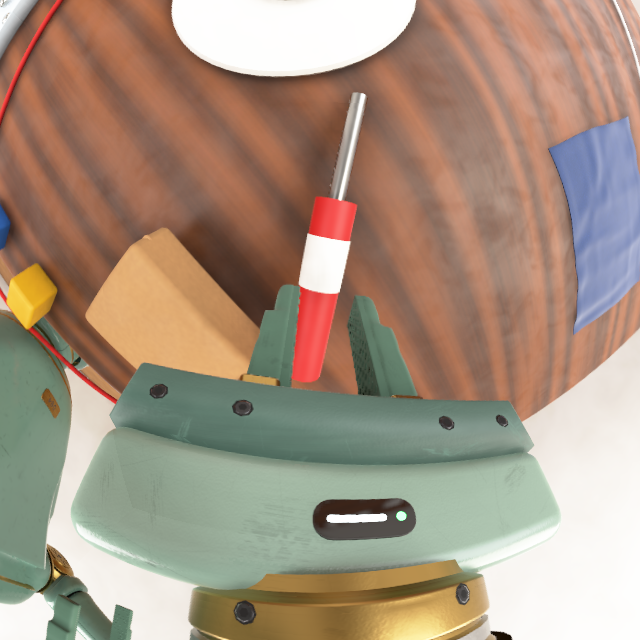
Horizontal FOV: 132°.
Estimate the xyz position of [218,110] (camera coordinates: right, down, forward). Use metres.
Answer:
(-0.075, -0.155, 0.155)

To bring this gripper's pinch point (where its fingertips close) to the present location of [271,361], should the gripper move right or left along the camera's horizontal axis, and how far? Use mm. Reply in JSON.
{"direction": "left", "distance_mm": 19}

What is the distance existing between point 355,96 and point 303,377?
0.666ft

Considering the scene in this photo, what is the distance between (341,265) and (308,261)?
2.2 cm

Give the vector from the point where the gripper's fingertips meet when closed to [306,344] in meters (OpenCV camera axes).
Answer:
(-0.012, 0.025, 0.040)

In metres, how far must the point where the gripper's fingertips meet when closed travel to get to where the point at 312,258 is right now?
0.038

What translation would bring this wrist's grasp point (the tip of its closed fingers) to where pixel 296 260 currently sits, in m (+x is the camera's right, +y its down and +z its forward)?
(-0.022, -0.041, 0.070)

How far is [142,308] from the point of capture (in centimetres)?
15.8

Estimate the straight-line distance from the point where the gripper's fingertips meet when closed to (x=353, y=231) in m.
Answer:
0.089

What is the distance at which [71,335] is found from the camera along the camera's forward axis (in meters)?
0.259

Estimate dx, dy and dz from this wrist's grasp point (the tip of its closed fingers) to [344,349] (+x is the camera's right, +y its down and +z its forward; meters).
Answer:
(0.022, 0.037, 0.120)

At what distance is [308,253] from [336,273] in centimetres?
2.2

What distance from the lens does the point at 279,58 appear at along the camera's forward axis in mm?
125

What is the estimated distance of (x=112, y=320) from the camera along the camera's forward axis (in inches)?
6.38

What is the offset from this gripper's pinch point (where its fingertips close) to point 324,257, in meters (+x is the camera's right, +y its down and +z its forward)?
(0.000, -0.031, 0.018)

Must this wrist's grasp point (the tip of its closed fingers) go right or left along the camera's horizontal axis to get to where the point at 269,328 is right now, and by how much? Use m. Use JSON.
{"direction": "left", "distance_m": 0.022}

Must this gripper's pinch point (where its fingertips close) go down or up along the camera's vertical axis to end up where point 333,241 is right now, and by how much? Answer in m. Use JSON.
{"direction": "up", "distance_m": 0.041}

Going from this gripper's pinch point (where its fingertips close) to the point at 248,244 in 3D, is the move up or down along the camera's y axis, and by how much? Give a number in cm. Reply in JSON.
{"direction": "up", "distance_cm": 5.4}

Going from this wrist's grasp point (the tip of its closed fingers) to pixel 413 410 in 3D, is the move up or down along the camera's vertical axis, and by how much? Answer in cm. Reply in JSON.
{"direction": "down", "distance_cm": 3.1}

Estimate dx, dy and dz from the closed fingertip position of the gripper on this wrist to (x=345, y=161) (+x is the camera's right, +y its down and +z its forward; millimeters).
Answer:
(14, -93, 4)
